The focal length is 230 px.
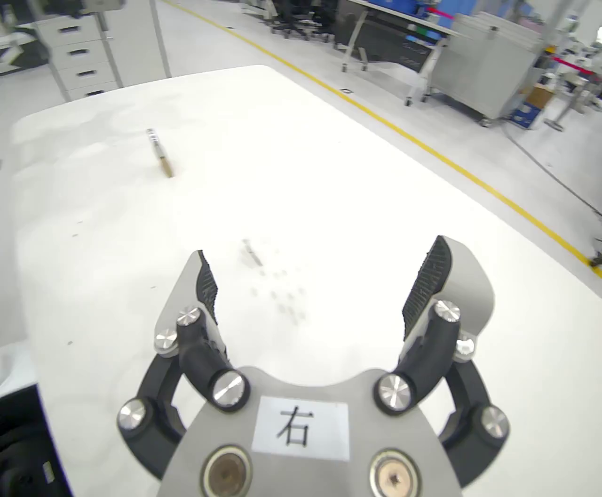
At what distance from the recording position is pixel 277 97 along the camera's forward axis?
532 millimetres

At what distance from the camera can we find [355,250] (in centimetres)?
29.3

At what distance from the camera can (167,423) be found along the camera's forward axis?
0.214 feet

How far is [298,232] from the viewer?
0.30m

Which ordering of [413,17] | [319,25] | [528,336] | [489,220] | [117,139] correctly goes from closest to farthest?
1. [528,336]
2. [489,220]
3. [117,139]
4. [413,17]
5. [319,25]

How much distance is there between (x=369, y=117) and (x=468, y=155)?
90.4 cm

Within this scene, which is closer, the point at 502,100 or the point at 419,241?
the point at 419,241

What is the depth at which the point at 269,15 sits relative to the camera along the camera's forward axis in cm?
359.3

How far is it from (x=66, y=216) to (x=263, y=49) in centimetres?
379.4

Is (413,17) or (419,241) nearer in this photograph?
(419,241)

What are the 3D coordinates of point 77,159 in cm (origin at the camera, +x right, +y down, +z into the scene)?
(-39.7, -14.1, 36.4)

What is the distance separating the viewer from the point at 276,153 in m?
0.40

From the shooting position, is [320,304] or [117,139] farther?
[117,139]

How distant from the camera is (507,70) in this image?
2.00 m

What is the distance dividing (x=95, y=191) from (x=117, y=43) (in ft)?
6.14

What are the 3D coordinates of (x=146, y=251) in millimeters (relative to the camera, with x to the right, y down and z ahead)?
(-193, 14, 270)

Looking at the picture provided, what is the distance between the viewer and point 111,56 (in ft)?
4.57

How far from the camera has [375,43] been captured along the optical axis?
2621mm

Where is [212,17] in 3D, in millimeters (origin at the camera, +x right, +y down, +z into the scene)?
(-1678, -4072, 3820)

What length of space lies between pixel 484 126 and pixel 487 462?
306.3 centimetres

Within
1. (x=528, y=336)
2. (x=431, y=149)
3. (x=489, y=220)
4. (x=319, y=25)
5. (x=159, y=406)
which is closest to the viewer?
(x=159, y=406)

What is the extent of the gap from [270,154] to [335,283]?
0.26 meters

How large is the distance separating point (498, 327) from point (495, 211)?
63.56 inches
